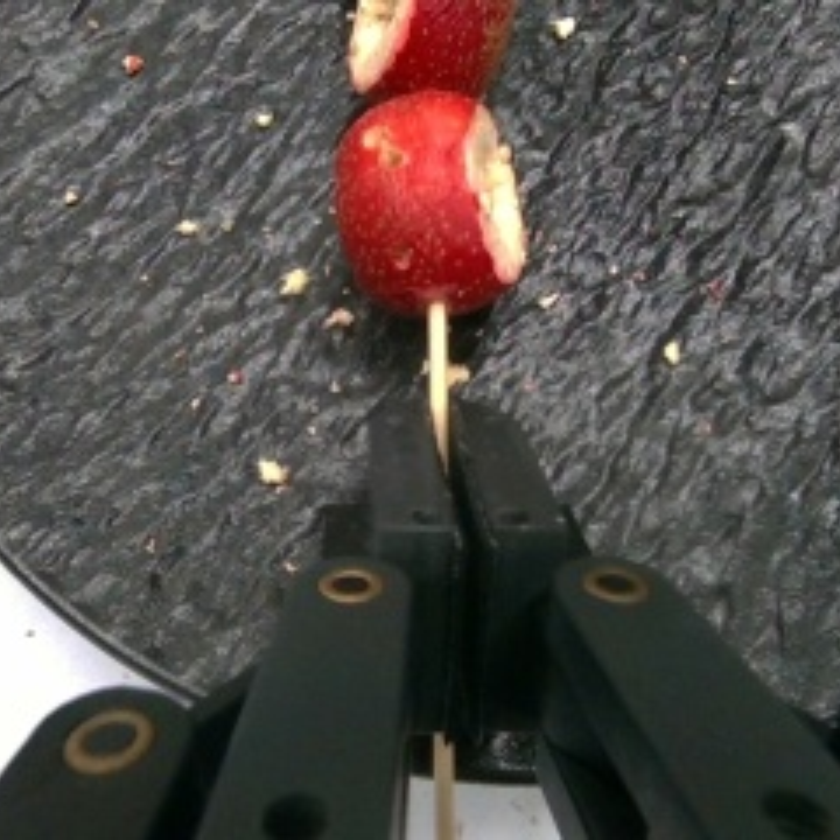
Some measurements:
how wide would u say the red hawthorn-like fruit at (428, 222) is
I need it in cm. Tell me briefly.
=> Looks like 2.2 centimeters.
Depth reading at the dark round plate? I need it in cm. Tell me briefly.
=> Depth: 12.8 centimeters.
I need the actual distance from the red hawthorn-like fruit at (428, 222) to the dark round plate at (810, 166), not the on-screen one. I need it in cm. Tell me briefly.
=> About 8.2 centimeters, straight-line.
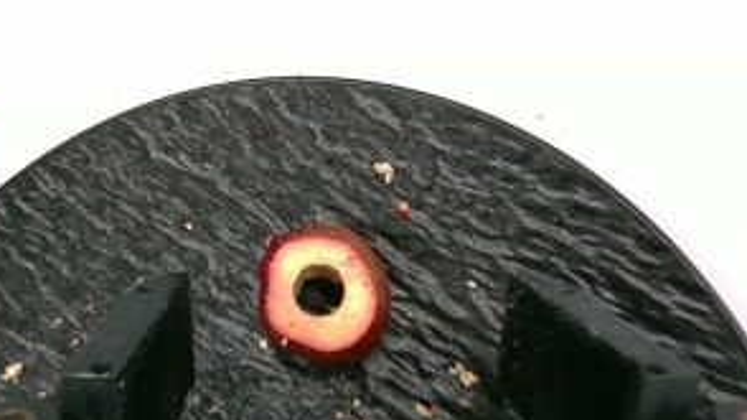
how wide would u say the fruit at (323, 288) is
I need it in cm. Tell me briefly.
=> Looks like 2.8 centimeters.
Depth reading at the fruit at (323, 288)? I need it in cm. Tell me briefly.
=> Depth: 12.1 centimeters.
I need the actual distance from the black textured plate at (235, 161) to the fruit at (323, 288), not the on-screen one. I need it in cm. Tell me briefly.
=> About 4.2 centimeters, straight-line.
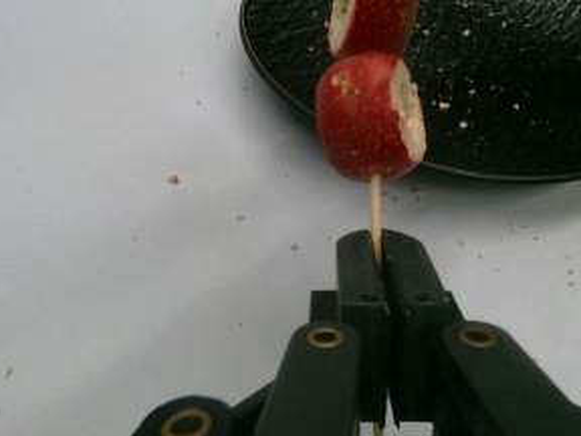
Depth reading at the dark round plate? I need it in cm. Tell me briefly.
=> Depth: 22.0 centimeters.
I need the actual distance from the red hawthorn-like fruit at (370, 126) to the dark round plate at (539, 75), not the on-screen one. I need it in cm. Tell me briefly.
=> About 17.4 centimeters, straight-line.
